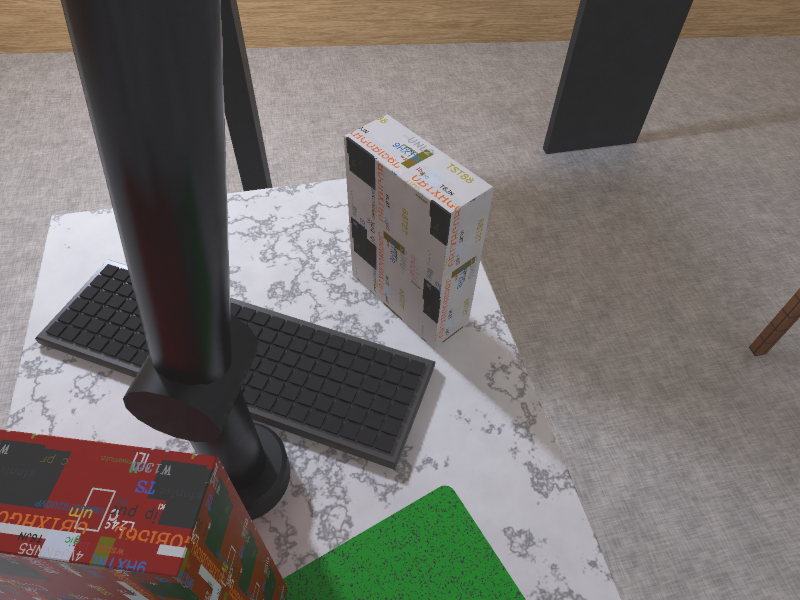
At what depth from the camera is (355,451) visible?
58.4cm

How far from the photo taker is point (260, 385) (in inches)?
24.54

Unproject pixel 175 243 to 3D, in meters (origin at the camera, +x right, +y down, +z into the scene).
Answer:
(-0.105, -0.026, 0.274)

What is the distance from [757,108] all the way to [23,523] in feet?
9.253

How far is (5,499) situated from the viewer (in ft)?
0.926

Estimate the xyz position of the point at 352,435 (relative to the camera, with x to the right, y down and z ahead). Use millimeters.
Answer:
(-48, 137, 590)

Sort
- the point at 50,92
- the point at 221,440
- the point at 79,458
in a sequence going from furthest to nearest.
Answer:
the point at 50,92
the point at 221,440
the point at 79,458

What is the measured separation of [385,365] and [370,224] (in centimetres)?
15.5

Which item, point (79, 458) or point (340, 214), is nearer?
point (79, 458)

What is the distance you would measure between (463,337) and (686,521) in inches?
38.76

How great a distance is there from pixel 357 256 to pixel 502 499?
1.045 ft

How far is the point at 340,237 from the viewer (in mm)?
787

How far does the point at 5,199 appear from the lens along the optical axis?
1.958 m

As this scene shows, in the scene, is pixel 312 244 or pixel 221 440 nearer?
pixel 221 440

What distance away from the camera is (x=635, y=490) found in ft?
4.525

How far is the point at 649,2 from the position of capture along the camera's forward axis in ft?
5.853

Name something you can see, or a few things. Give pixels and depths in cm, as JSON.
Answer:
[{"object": "box", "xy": [415, 227], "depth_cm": 56.6}]

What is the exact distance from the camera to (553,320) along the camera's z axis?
168.9 cm
